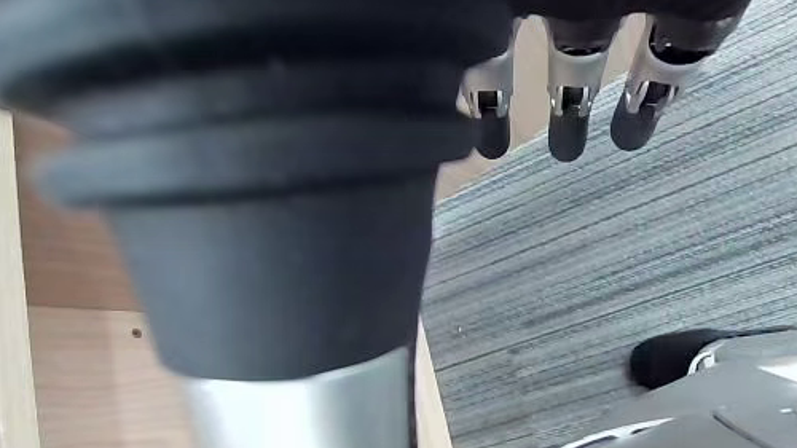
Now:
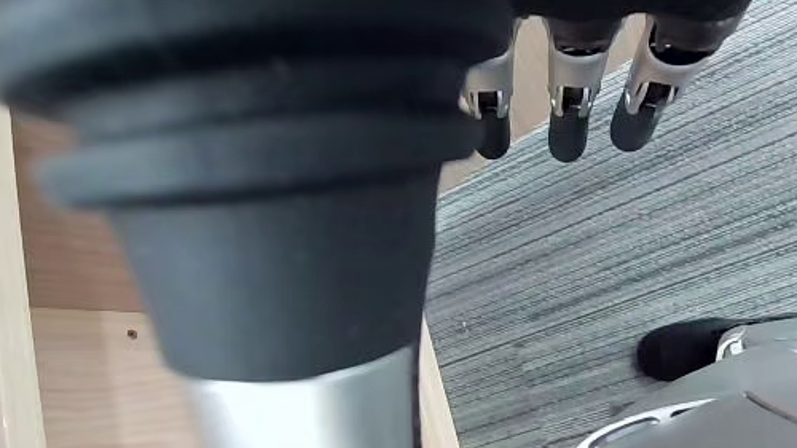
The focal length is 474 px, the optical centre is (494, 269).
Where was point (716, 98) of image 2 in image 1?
[713, 109]
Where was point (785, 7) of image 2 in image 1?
[783, 19]
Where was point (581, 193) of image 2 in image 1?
[577, 202]
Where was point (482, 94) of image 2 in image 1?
on the gripper
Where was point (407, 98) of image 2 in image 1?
on the gripper
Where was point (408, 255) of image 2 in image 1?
on the gripper
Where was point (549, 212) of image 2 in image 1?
[545, 220]
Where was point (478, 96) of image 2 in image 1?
on the gripper
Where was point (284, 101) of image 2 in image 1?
on the gripper
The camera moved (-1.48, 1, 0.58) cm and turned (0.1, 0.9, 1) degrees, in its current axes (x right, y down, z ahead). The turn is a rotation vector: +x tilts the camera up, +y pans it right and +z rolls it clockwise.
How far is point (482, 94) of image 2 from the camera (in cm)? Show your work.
Same point in image 1: it moves with the camera, so can't triangulate
Estimated depth ≈ 16.1 cm
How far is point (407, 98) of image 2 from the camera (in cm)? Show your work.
Same point in image 1: it moves with the camera, so can't triangulate
Estimated depth ≈ 5.7 cm
